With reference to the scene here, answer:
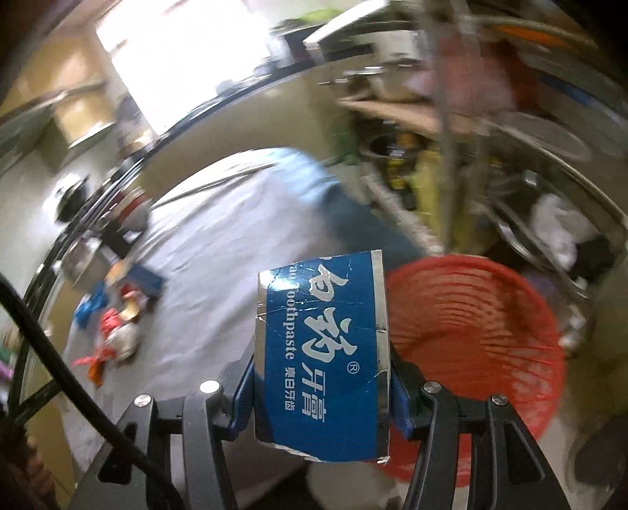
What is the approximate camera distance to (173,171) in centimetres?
133.0

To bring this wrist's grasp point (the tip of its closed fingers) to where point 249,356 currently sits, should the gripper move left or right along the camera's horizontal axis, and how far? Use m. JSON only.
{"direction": "left", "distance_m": 0.029}

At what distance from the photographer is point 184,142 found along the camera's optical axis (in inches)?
48.40

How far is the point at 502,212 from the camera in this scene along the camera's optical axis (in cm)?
34.4

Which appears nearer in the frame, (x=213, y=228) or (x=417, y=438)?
(x=417, y=438)

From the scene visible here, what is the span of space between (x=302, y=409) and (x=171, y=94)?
2409 mm

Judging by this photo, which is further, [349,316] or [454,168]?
[454,168]

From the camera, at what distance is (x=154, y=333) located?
0.278m

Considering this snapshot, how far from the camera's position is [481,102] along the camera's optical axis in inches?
9.77

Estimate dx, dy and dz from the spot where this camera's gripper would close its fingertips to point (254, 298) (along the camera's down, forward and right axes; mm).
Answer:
(-15, 108, -64)

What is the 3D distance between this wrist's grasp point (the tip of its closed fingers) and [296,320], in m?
0.042

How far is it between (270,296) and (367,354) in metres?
0.046

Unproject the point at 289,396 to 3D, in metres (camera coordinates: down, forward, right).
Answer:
(0.045, 0.082, -0.010)

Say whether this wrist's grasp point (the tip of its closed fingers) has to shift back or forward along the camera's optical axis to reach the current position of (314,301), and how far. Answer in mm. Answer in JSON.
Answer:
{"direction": "back", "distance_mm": 34}

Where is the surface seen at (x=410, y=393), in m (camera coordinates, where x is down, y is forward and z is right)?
(0.040, 0.072, 0.032)

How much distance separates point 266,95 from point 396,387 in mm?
1607

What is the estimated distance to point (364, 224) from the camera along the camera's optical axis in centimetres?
35.1

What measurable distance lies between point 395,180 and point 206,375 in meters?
0.788

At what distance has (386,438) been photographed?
70 millimetres

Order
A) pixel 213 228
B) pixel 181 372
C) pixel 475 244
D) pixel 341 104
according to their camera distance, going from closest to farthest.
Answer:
pixel 181 372, pixel 213 228, pixel 475 244, pixel 341 104

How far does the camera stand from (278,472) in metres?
0.187

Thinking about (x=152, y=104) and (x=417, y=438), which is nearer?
(x=417, y=438)

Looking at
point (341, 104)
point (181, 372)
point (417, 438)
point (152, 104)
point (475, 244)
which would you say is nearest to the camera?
point (417, 438)

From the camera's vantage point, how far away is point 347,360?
83 millimetres

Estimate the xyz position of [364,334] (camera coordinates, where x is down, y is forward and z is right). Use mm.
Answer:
(21, 86, 17)

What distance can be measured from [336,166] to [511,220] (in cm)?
142.8

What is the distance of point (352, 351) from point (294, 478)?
0.233 metres
